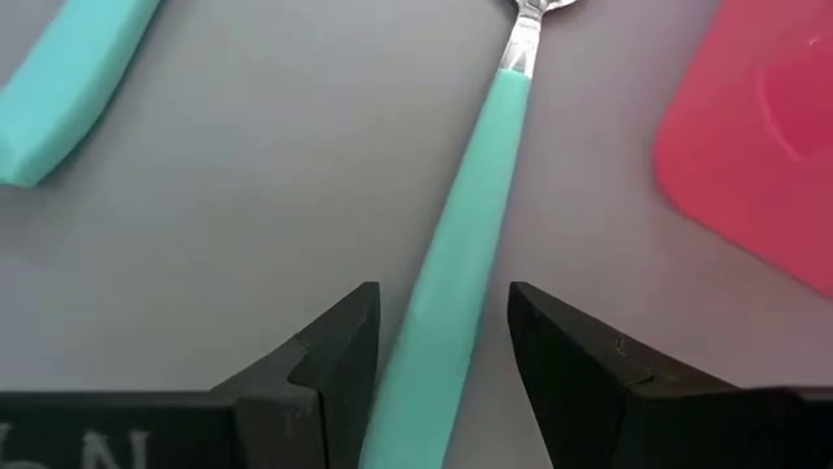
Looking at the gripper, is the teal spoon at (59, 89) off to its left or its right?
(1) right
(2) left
(2) left
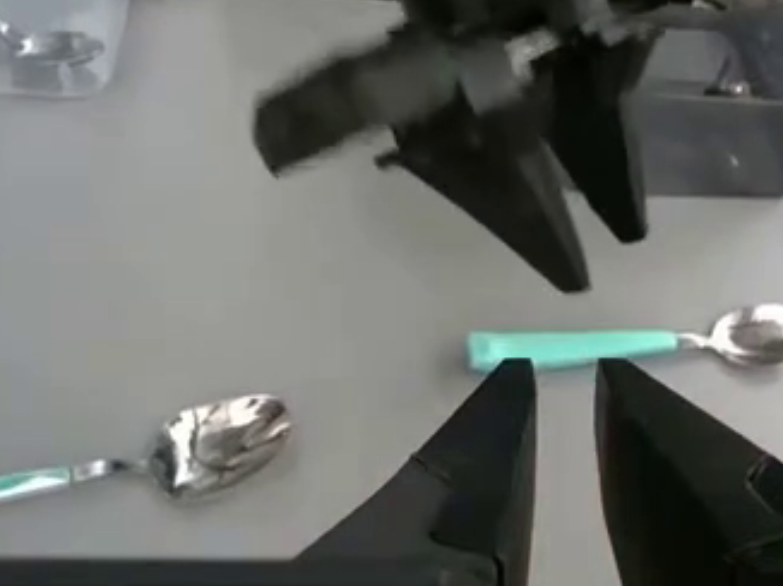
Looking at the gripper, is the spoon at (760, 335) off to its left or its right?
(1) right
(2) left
(1) right
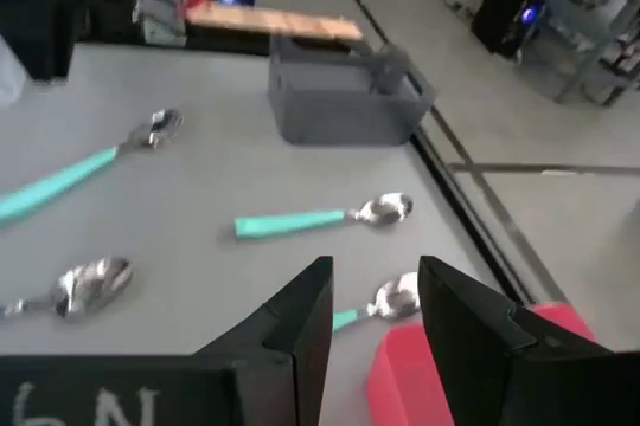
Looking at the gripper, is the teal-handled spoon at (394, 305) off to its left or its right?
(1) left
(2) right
(2) right
